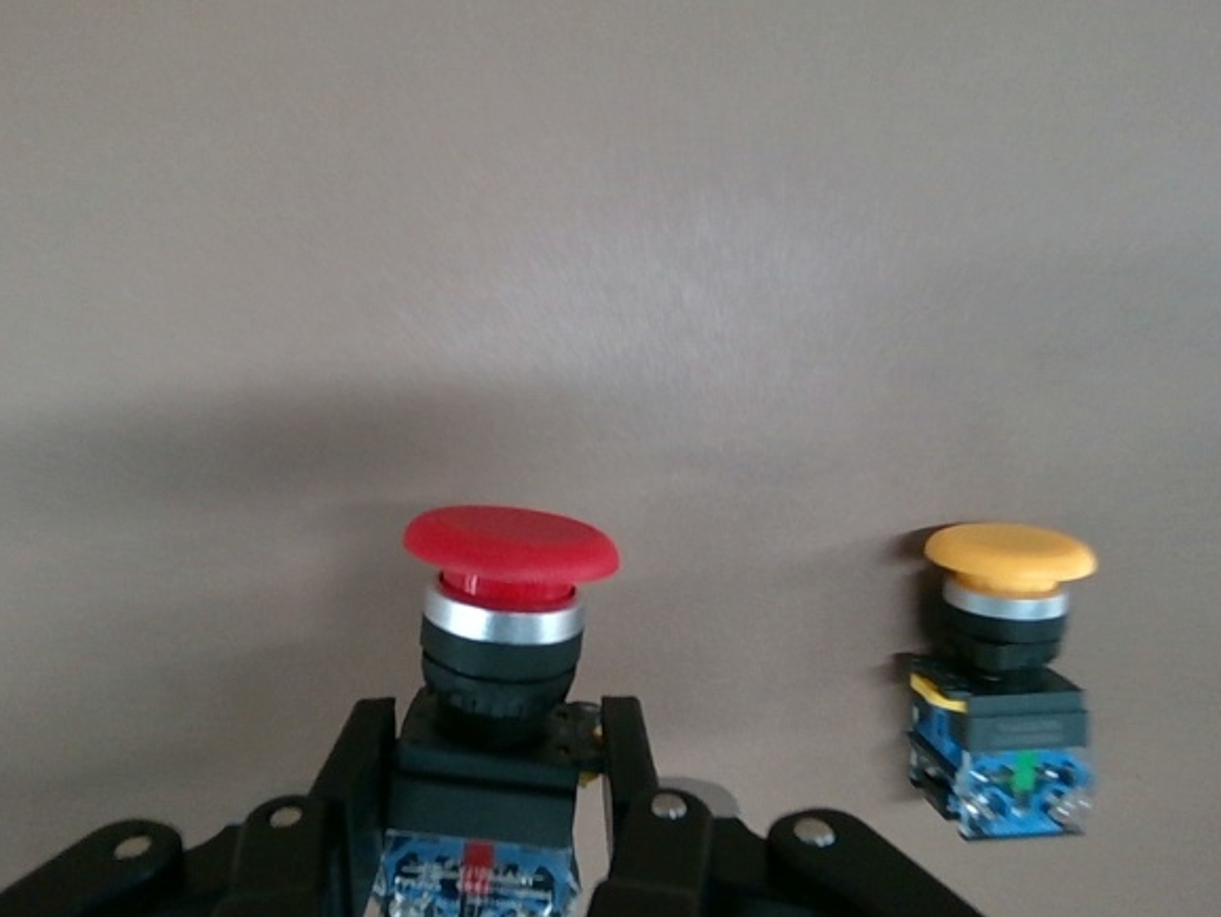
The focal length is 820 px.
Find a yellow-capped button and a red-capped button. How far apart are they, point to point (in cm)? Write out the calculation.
Yellow-capped button: at (1006, 560), depth ≈ 20.2 cm
Red-capped button: at (505, 556), depth ≈ 14.0 cm
Difference in the image plane ≈ 12.2 cm
Depth difference = 20.2 − 14.0 = 6.2 cm
Straight-line distance = √(difference in the image plane² + depth difference²) = √(12.2² + 6.2²) = 13.7 cm
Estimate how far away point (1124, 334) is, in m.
0.23
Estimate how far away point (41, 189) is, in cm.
20.4
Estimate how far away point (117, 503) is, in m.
0.21
